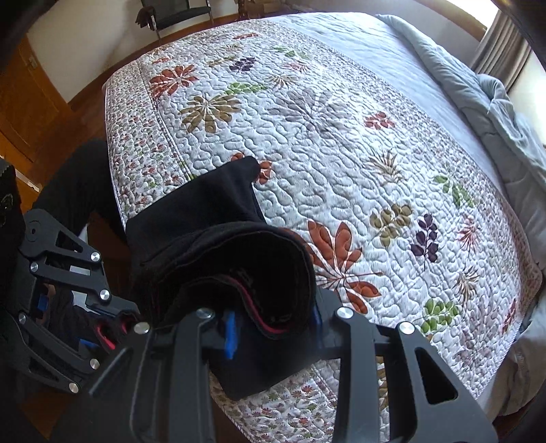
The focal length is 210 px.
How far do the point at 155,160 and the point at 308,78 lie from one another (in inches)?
16.17

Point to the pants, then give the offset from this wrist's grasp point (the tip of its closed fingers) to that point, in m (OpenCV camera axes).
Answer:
(212, 204), offset (-0.092, -0.064, 0.167)

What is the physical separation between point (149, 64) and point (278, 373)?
908mm

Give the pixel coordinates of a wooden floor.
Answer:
[85,122]

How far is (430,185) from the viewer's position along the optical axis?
1.076ft

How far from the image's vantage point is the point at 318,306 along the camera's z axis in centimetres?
8.3

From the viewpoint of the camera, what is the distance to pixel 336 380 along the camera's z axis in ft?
0.722

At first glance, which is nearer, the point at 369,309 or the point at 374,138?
the point at 369,309

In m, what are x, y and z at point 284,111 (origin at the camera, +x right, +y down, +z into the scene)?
(0.019, -0.226, 0.382)

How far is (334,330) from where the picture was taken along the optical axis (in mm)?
71

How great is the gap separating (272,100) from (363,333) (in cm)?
45.0

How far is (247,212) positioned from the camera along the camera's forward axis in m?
0.288

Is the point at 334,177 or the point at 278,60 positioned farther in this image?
the point at 278,60

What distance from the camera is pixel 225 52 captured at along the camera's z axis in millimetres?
482

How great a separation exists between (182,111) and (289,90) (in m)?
0.247

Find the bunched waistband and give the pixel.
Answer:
[259,272]

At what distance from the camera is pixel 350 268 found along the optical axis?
0.270m

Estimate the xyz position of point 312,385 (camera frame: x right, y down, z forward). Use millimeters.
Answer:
(52, 224, 221)

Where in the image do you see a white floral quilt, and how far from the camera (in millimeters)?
(341, 143), 352 millimeters

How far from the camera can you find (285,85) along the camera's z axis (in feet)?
1.376

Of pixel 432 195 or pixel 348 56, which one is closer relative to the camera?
pixel 432 195
